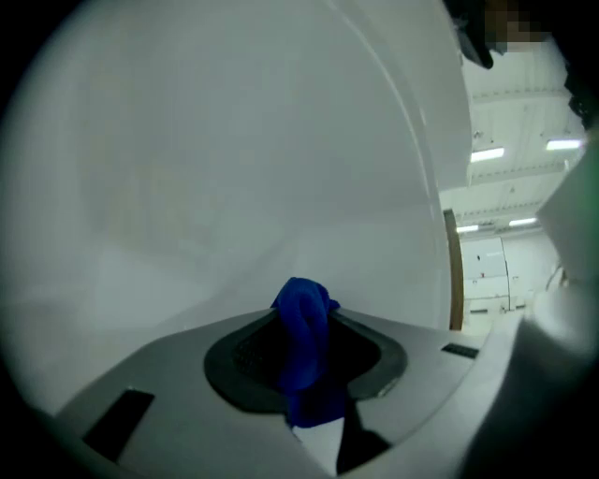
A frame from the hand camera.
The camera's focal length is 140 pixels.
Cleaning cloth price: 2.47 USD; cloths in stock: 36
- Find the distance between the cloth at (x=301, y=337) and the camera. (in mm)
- Looking through the camera, the cloth at (x=301, y=337) is about 77 mm away.
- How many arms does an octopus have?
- An octopus has eight arms.
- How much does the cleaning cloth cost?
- The cleaning cloth costs 2.47 USD.
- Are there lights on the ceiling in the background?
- Yes, several bright lights are on the ceiling.
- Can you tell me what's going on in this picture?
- A gripper is holding a piece of fabric in front of a large, smooth white surface, with part of a bright room visible to the right.
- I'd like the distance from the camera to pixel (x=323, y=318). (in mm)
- In camera coordinates, pixel (x=323, y=318) has a depth of 76 mm.
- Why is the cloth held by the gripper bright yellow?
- It's blue, not yellow.
